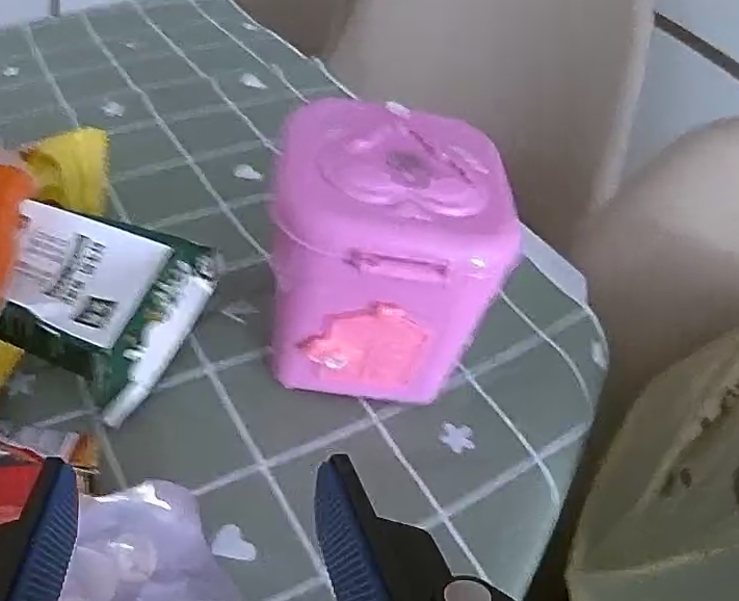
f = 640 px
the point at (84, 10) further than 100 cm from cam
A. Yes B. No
B
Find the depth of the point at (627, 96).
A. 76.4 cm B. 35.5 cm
A
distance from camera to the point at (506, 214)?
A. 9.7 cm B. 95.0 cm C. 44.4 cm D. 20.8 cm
D
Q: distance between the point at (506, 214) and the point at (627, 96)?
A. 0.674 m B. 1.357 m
A
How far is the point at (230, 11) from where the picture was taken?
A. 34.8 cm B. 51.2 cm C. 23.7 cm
B
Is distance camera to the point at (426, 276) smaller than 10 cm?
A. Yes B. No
B
